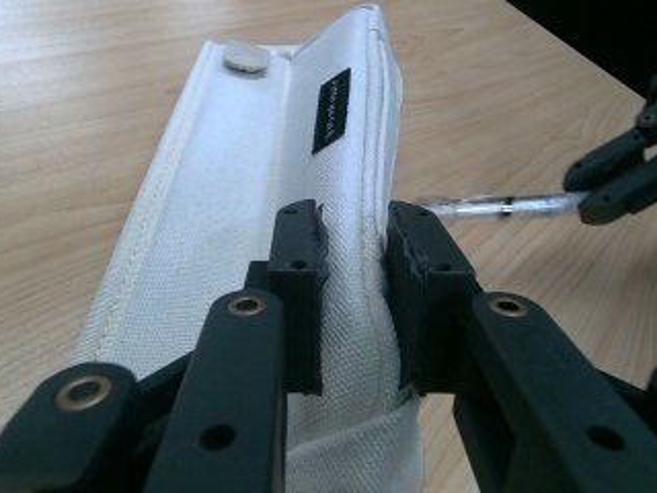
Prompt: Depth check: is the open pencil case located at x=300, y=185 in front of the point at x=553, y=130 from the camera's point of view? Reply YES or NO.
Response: YES

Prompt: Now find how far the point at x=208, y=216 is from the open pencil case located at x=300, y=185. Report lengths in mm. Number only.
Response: 59

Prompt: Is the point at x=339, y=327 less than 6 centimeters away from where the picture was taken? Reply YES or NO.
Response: NO

